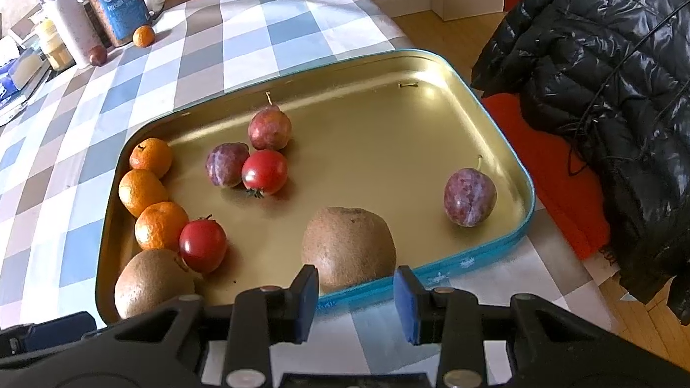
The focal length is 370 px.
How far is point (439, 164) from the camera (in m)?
0.28
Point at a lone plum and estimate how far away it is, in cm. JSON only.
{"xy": [470, 195], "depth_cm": 22.5}
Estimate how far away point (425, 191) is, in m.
0.27
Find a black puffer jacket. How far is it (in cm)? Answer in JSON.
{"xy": [620, 82], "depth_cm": 50.9}
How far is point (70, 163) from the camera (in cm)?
35.6
